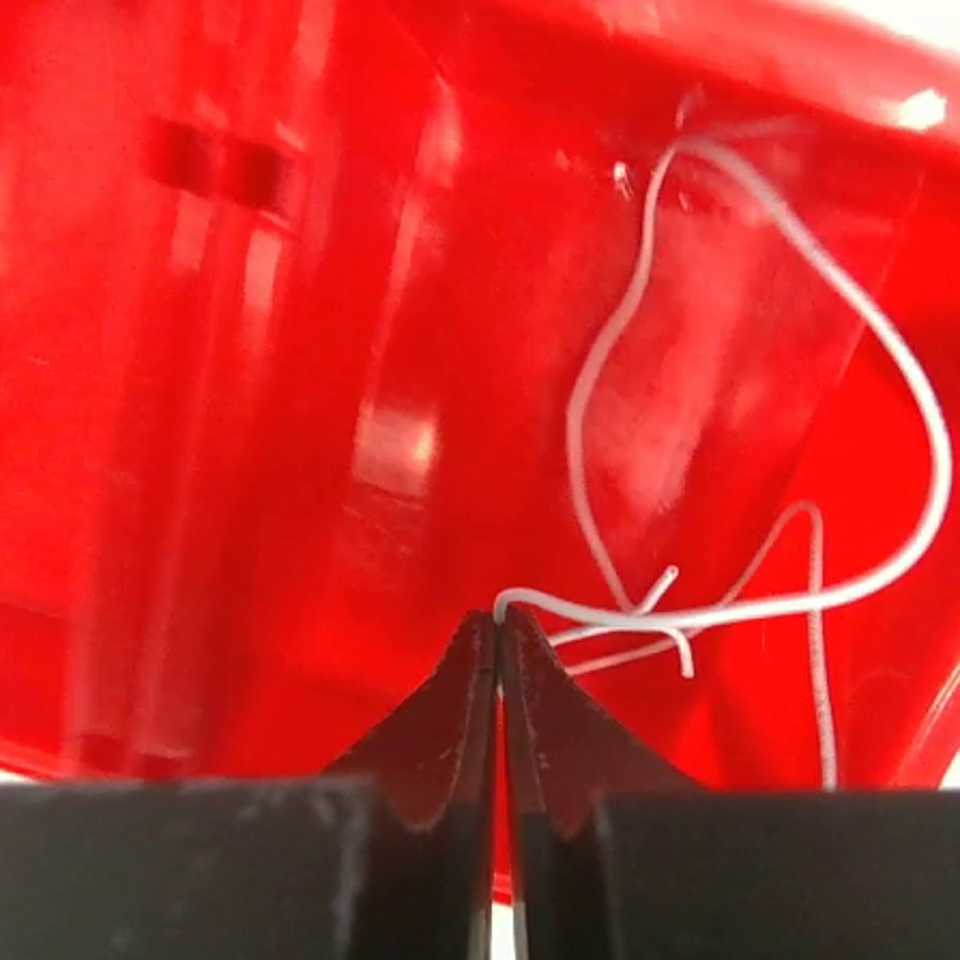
The approach-axis offset between the TCP and the red tray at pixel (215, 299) is 1.1 cm.
With respect to the fingers, the red tray is located on the left.
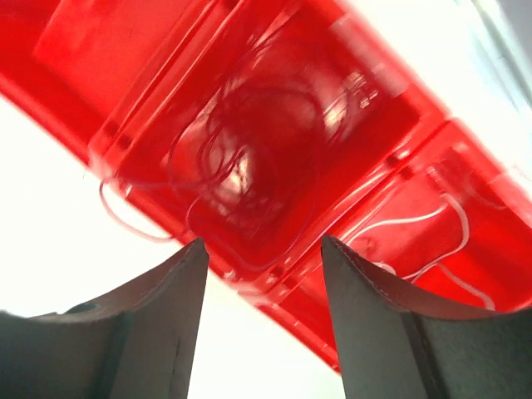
The approach-axis offset between the TCP and the red tray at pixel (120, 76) is 14.0 cm.
With respect to the fingers, the red tray is located on the left.
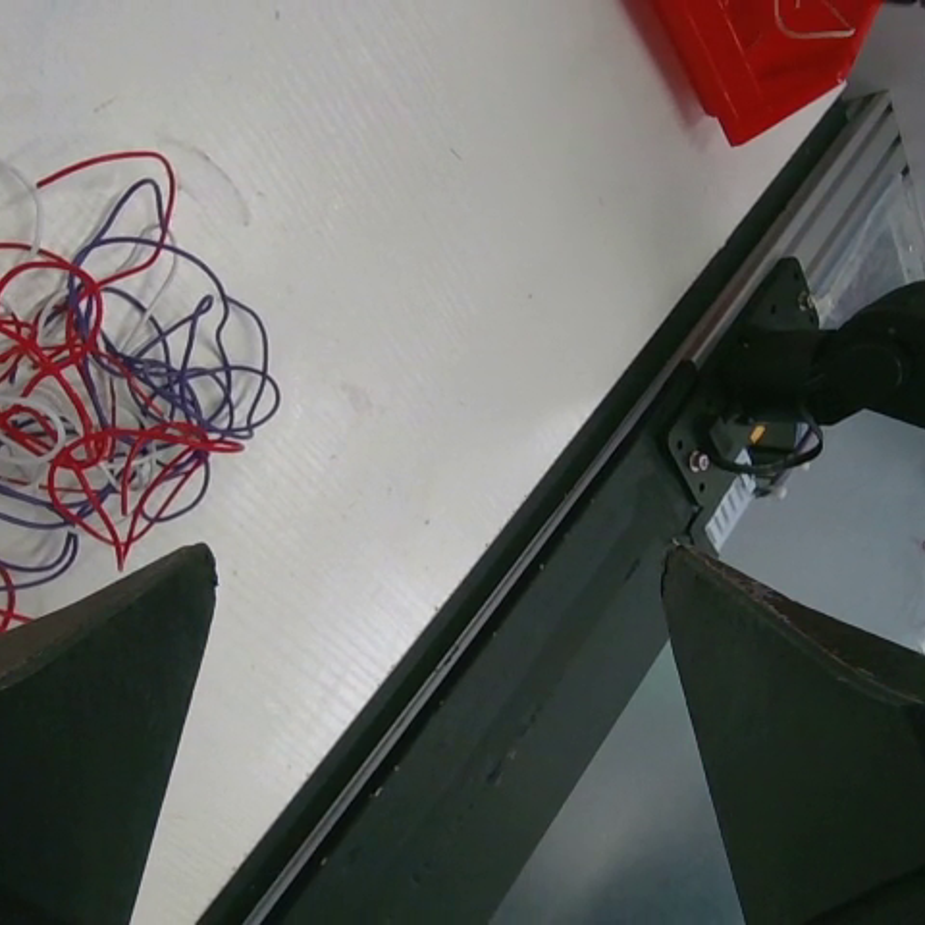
The approach-axis offset between the TCP and the red tray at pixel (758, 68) is 39.7 cm.
With respect to the fingers, the red tray is located on the right.
